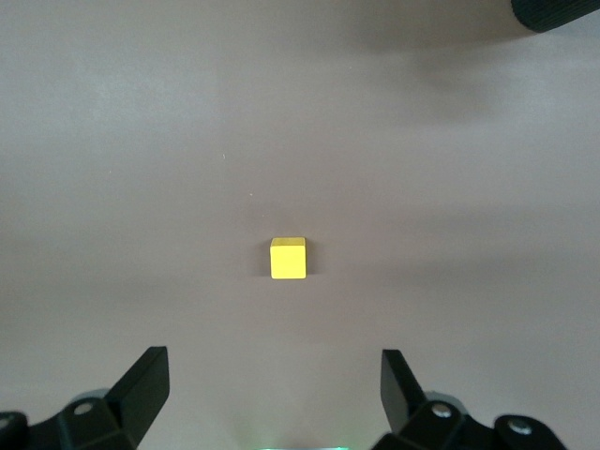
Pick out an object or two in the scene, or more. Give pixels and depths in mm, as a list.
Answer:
- yellow block (288, 258): 516 mm

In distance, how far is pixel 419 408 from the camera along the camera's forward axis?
110mm

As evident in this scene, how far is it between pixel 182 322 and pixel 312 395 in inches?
10.10

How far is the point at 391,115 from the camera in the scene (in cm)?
51.7

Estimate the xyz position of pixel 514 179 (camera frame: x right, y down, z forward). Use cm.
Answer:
(31.5, -7.0, 53.5)

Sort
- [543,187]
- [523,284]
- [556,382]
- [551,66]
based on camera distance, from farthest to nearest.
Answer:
[556,382] > [523,284] > [543,187] > [551,66]

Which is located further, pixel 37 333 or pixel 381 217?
pixel 37 333

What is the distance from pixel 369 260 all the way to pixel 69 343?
52.4 centimetres

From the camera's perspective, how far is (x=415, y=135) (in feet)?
1.715

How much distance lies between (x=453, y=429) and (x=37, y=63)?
0.650m

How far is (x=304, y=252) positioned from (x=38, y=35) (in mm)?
476

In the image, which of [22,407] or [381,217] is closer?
[381,217]

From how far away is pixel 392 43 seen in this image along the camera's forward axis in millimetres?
494

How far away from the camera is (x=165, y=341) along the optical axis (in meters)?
0.608

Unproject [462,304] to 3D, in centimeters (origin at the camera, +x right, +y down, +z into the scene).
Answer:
(25.9, 12.5, 58.2)

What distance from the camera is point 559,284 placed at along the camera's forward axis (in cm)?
57.2

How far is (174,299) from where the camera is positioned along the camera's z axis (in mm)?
589

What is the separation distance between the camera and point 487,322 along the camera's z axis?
1.933 feet
